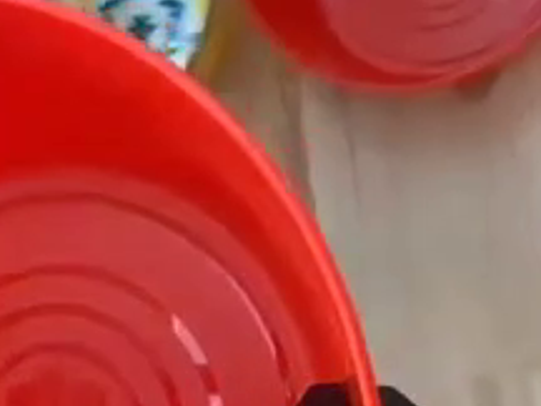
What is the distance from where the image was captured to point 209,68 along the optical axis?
11.84 inches

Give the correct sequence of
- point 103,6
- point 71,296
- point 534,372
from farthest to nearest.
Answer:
point 103,6, point 534,372, point 71,296

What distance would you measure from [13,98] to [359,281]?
7.58 inches

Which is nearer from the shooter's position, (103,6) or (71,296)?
(71,296)

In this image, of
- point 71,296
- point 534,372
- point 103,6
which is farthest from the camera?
point 103,6

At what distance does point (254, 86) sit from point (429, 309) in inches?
4.35

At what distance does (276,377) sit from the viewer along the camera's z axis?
127 mm

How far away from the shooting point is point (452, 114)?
0.949 feet

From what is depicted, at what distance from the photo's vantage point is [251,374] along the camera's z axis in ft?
0.420

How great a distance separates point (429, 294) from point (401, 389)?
3.6cm

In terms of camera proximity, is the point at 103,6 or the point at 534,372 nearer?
the point at 534,372

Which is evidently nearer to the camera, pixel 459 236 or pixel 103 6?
pixel 459 236

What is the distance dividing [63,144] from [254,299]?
0.038 metres

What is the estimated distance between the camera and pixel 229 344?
0.129 metres

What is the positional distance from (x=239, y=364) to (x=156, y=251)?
23 mm

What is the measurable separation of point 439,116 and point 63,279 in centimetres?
18.6

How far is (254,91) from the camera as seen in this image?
0.323m

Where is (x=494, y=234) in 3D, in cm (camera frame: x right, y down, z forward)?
(7.7, 1.1, 27.8)

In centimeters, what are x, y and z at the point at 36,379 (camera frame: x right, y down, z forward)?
(-4.0, 3.0, 13.7)

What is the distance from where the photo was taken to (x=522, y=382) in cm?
26.8

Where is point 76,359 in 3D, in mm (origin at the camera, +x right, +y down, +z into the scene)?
(-33, 26, 135)

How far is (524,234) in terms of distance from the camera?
27.4 centimetres

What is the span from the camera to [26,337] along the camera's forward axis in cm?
13.7
